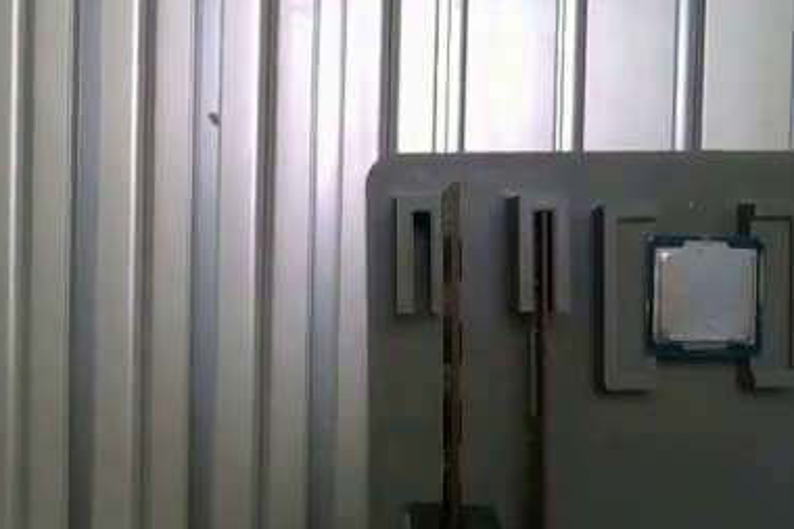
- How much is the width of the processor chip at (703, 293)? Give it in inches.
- My estimate is 1.4 inches.
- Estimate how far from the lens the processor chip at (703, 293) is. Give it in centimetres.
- That's 25.2 centimetres.
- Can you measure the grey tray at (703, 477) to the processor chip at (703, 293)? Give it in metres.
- My estimate is 0.061 metres.
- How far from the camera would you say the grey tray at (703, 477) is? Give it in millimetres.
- Roughly 266 millimetres from the viewpoint.
